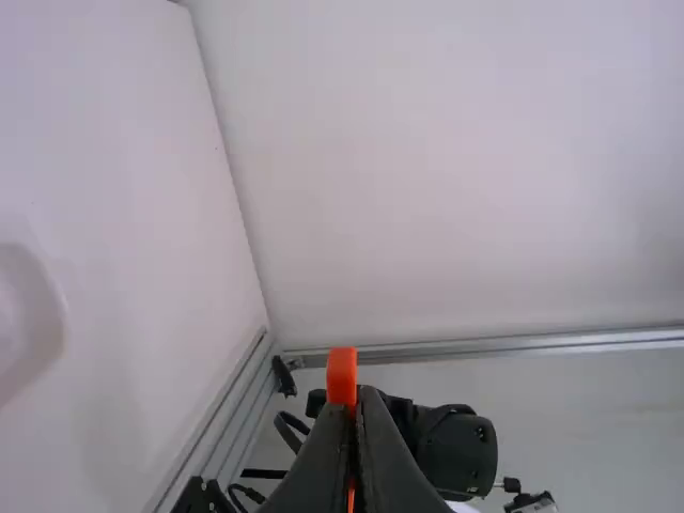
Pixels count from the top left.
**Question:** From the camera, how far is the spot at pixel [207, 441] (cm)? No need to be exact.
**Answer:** Approximately 65 cm

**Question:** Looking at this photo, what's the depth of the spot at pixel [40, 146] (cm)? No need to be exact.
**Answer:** Approximately 45 cm

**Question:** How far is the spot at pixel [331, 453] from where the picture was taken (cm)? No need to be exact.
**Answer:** Approximately 6 cm

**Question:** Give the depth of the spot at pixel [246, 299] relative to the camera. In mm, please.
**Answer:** Approximately 914 mm

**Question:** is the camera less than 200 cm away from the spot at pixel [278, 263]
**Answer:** Yes

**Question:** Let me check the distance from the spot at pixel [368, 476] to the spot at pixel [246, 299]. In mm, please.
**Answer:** Approximately 886 mm

